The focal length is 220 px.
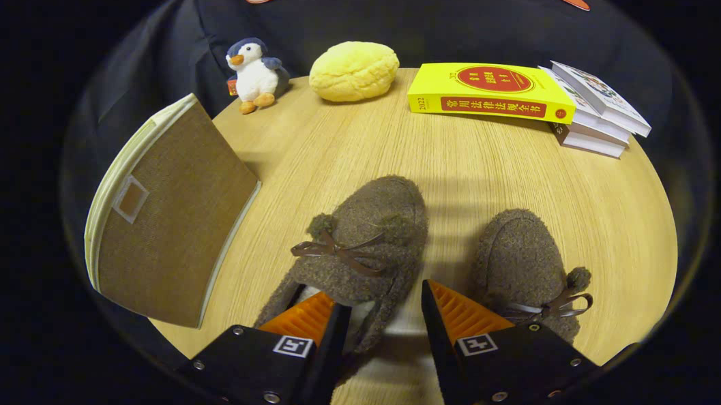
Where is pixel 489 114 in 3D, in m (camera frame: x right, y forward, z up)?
(0.190, 0.271, 0.151)

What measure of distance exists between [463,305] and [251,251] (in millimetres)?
233

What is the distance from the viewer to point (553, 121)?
0.22 m

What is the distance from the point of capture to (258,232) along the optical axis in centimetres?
25.5

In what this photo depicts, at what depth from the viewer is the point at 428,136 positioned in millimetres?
290

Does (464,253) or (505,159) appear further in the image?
(505,159)

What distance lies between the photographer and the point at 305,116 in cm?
38.8

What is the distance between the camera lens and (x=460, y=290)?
17.3 centimetres

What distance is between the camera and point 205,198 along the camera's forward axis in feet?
0.67

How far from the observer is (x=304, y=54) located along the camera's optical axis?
1.819 feet

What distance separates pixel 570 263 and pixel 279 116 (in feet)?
1.81

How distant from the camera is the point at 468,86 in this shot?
26.8 cm

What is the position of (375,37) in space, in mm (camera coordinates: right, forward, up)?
(22, 441, 502)

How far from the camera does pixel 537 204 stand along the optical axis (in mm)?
198

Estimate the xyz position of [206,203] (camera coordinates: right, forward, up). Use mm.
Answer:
(-171, 205, -3)

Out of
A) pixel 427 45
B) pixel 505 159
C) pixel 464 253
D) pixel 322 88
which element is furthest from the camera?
pixel 427 45

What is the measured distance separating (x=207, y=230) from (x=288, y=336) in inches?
7.90

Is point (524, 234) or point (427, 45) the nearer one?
point (524, 234)

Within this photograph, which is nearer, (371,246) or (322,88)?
(371,246)

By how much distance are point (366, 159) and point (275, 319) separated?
0.795 feet

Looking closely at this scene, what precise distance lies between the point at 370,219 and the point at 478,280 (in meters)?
0.09

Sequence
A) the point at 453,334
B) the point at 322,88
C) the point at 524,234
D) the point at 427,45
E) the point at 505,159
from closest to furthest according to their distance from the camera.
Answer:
1. the point at 453,334
2. the point at 524,234
3. the point at 505,159
4. the point at 322,88
5. the point at 427,45

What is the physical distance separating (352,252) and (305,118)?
0.34 m
